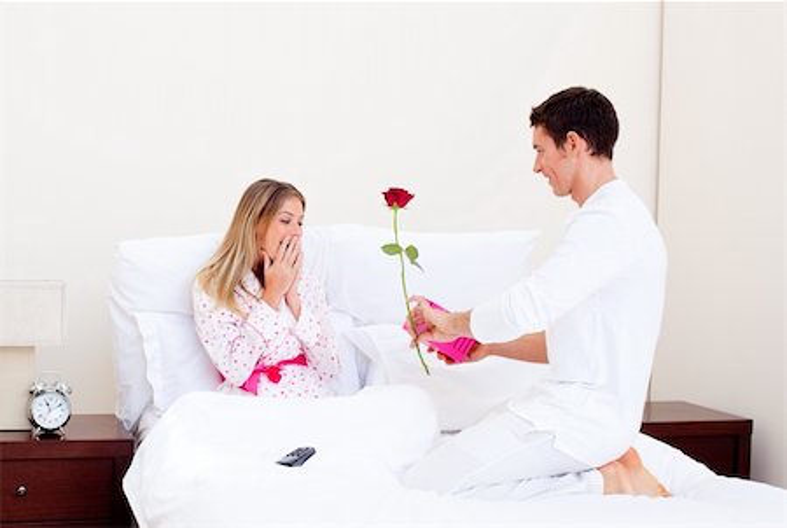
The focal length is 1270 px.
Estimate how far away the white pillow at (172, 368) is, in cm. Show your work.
Opposite edges: (142, 311), (161, 412)
True span across the line of sight ≈ 26.4 cm
Span in the image = √((161 − 142)² + (412 − 311)²) = 103 px
Distance from the camera = focal length × true span / span in the image = 1270 × 26.4 / 103 = 325.5 cm
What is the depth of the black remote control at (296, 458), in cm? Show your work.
Opposite edges: (281, 466), (314, 447)
True span across the line of sight ≈ 7.6 cm
Span in the image = √((314 − 281)² + (466 − 447)²) = 38 px
Distance from the camera = focal length × true span / span in the image = 1270 × 7.6 / 38 = 254.0 cm
